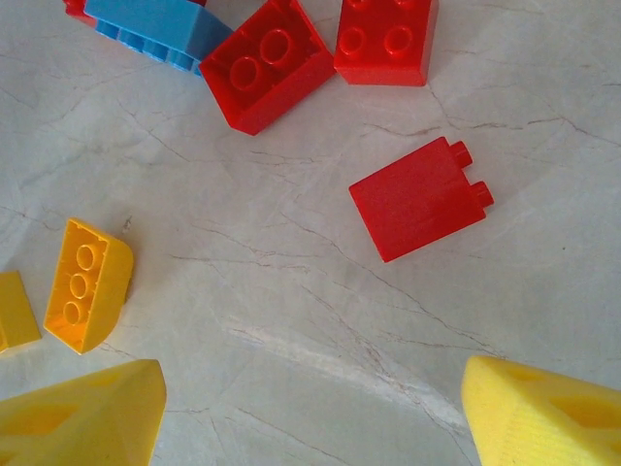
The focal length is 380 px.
If the photo is flipped horizontally, on which side of the blue brick @ x=178, y=33 would the red two-stud brick @ x=419, y=199 appear: left or right?
Answer: Left.
If every pixel's x were replaced by width minus x, which side would the blue brick @ x=178, y=33 land on, right or left?
Answer: Right.
Sweeping sideways from the photo's centre, which direction gets you to the red two-stud brick @ x=419, y=199 before you hit the edge, right or left?
Answer: Right.
If a gradient fades the image to black at its bottom edge, which of the blue brick @ x=178, y=33 or the red two-stud brick @ x=419, y=199 would be dimmed more?
Answer: The red two-stud brick.
